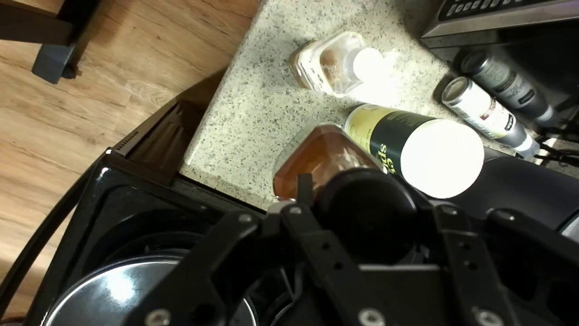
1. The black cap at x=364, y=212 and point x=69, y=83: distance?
135.2 cm.
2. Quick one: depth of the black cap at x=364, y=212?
13.8 cm.
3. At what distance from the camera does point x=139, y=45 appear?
118.9 cm.
